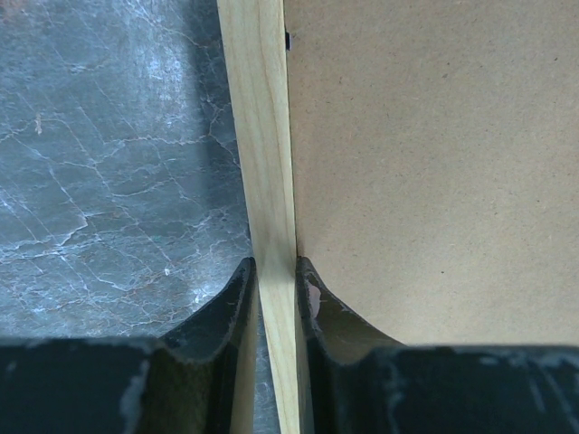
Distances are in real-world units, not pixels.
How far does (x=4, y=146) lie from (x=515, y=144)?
16.7 centimetres

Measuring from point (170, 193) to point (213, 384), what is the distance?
101 millimetres

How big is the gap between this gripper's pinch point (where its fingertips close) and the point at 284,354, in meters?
0.056

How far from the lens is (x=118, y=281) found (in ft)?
0.531

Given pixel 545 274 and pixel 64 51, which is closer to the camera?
pixel 64 51

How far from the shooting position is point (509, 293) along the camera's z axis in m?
0.185

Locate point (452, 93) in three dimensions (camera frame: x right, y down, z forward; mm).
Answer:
(51, -38, 122)

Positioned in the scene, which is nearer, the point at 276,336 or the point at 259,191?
the point at 259,191

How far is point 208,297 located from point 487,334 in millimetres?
145

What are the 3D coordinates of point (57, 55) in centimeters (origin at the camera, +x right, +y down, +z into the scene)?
(-6.4, -4.4, 10.5)

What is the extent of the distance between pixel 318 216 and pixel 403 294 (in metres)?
0.061

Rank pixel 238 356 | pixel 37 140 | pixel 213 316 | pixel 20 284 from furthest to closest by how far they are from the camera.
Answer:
pixel 20 284 > pixel 37 140 > pixel 213 316 > pixel 238 356

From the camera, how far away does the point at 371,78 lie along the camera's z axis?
11.8 centimetres

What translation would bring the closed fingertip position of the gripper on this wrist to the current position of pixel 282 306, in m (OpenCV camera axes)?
(0.002, 0.017, 0.011)

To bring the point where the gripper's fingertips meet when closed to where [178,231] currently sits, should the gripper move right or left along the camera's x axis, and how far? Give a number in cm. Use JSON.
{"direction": "left", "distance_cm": 3.7}

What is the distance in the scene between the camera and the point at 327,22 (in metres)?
0.107

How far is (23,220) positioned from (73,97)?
0.055 meters

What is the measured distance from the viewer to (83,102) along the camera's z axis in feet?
0.373

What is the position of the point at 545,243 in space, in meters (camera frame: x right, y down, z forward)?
(0.108, 0.011, 0.166)

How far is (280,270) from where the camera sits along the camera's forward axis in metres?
0.149

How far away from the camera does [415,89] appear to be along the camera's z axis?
12.1 centimetres

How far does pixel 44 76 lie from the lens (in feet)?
0.354

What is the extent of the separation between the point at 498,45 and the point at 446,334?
0.464 ft

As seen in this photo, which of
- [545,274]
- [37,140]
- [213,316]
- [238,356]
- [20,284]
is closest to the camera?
[238,356]

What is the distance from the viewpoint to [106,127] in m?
0.119

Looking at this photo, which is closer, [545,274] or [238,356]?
[238,356]

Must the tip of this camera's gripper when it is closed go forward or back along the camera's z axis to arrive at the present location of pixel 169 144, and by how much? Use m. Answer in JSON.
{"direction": "back", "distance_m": 0.024}
